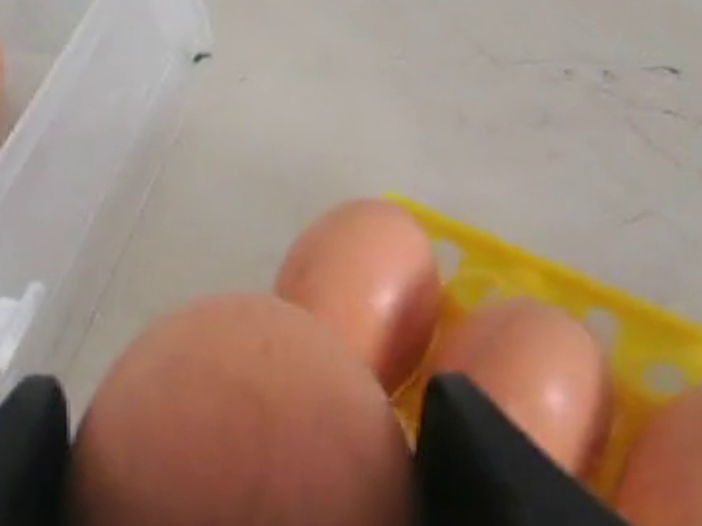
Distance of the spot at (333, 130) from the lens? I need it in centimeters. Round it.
37 cm
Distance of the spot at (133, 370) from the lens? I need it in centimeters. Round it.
10 cm
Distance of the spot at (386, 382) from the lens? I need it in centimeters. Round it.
25 cm
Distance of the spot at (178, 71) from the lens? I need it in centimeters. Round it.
41 cm
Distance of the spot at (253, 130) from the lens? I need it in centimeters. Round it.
38 cm
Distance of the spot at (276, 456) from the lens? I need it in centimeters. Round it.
9 cm
